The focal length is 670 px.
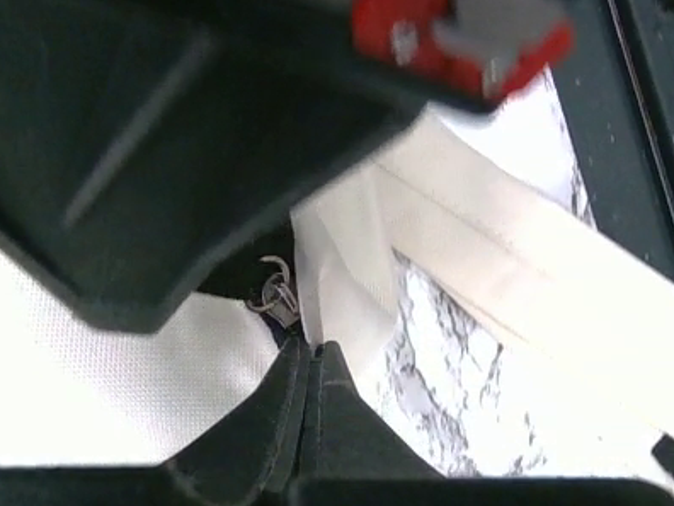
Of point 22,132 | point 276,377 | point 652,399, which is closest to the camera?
point 22,132

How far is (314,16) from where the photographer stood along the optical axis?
0.046m

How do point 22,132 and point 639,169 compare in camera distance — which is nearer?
point 22,132

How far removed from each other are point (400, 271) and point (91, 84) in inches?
7.75

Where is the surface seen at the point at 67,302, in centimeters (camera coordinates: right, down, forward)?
(-4.3, 0.8, 10.6)

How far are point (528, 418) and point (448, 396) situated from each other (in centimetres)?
3.2

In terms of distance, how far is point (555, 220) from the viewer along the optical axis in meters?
0.253

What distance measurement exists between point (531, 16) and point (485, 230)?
211 mm

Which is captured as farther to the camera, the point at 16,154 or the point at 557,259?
the point at 557,259

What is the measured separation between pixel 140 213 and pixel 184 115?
20mm

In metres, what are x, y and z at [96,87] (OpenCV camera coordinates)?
(-0.027, -0.018, 0.074)

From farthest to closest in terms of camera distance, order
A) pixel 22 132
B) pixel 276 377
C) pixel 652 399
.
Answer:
pixel 652 399, pixel 276 377, pixel 22 132

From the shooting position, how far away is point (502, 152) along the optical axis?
261mm

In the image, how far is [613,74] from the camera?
0.261 m

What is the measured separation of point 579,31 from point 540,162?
5.4 cm

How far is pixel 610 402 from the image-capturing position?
25.6cm

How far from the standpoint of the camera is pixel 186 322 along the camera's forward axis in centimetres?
25.3

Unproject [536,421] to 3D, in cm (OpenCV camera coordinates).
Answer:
(7.8, 6.6, 25.7)

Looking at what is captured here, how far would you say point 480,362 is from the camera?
0.849 ft

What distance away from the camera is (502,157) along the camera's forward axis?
0.857 ft

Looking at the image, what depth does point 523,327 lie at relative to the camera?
25.4cm
